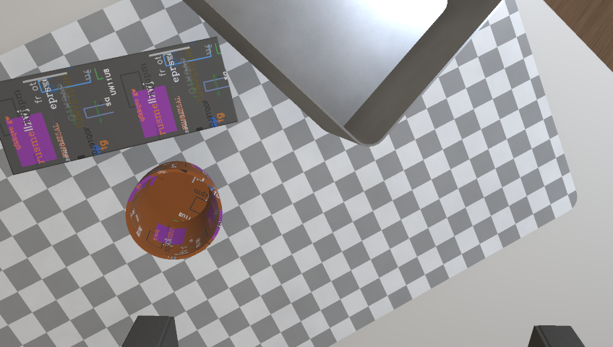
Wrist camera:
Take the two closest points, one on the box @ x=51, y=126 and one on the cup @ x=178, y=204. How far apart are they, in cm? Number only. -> 2
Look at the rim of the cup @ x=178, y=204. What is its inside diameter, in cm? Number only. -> 6
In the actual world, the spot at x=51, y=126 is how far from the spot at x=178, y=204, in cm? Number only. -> 11
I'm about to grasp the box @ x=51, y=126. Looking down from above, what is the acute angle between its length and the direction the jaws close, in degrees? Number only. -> 13
